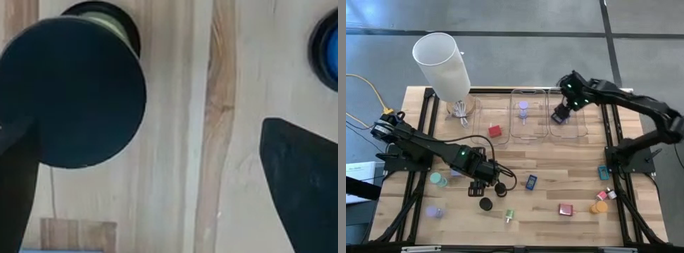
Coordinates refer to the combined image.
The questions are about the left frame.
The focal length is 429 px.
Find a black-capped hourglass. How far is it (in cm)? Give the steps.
Position in the image: (70, 87)
Opposite edges: (60, 17), (77, 167)
Size in the image = √((77 - 60)² + (167 - 17)²) = 151 px
Physical size ≈ 4.6 cm
Depth = focal length · physical size / size in the image = 429 · 4.6 / 151 = 13.1 cm
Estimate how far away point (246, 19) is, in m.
0.215
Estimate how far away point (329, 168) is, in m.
0.078
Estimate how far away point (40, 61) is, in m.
0.125
